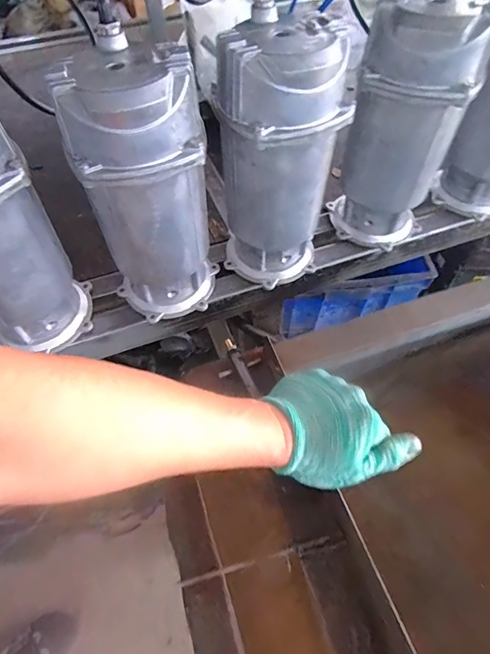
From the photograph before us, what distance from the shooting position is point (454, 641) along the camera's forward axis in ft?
1.44

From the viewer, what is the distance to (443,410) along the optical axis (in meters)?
0.57

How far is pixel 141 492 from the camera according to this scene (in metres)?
1.16

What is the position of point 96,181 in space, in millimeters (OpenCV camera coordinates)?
(-130, -128, 329)

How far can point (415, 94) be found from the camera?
0.40 m

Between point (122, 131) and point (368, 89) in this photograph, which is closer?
point (122, 131)

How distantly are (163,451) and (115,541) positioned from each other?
3.229 feet

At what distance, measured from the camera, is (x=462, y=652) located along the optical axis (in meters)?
0.43

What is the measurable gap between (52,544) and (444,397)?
1.06 meters

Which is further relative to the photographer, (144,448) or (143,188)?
(143,188)

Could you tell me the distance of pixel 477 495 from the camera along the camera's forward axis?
0.52m

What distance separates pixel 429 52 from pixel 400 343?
334 mm

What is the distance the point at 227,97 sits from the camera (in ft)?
1.16

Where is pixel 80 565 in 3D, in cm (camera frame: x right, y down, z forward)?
(-42.2, 60.2, 106.8)

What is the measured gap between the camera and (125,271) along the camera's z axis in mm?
466

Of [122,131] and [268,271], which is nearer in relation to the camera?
[122,131]

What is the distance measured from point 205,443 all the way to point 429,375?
1.311ft

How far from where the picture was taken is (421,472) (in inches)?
21.49

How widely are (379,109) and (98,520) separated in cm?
117.8

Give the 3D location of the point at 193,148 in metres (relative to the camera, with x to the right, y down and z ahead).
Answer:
(-0.046, -0.160, 0.337)

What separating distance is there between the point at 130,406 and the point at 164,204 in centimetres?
19.9

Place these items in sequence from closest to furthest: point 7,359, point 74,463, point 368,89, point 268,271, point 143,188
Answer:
point 7,359 < point 74,463 < point 143,188 < point 368,89 < point 268,271

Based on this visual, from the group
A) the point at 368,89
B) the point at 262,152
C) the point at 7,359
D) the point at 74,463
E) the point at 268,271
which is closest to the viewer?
the point at 7,359
